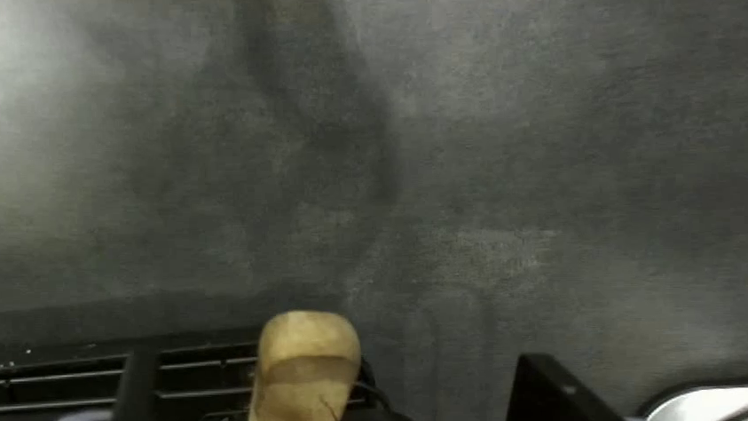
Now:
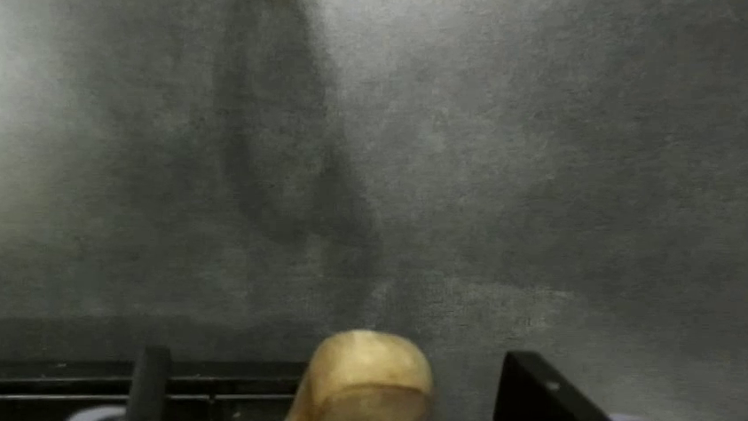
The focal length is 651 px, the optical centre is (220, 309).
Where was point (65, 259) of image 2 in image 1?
[84, 251]
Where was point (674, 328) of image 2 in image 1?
[667, 253]
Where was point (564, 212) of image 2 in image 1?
[543, 155]
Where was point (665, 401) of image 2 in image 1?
[665, 322]
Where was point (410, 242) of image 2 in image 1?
[396, 201]
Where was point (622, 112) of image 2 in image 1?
[589, 52]
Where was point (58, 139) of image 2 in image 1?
[63, 146]
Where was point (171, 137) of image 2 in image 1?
[163, 131]
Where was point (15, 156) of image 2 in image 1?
[28, 165]
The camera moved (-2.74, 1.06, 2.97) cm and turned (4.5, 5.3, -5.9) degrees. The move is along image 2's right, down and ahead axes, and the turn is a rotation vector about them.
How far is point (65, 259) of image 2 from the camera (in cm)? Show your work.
Same point in image 1: (84, 251)
Lens distortion: small
With the camera's turn undone = (84, 251) rotated by (-4.5, -5.3, 5.9) degrees = (25, 284)
Shift in x = 25 - 65 = -40 px
Pixels from centre = 25 - 220 = -195 px
Depth = (focal length × move right - pixels from centre × move ahead) / shift = (651 × (-2.74) - (-195) × 2.97) / (-40) = (-1783.74 - (-579.15)) / (-40) = -1204.59 / (-40) = 30.1 cm
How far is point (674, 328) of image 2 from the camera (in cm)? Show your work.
Same point in image 1: (667, 253)
Lens distortion: small
With the camera's turn undone = (667, 253) rotated by (-4.5, -5.3, 5.9) degrees = (584, 346)
Shift in x = 584 - 674 = -90 px
Pixels from centre = 584 - 220 = 364 px
Depth = (focal length × move right - pixels from centre × move ahead) / shift = (651 × (-2.74) - 364 × 2.97) / (-90) = (-1783.74 - 1081.08) / (-90) = -2864.82 / (-90) = 31.8 cm
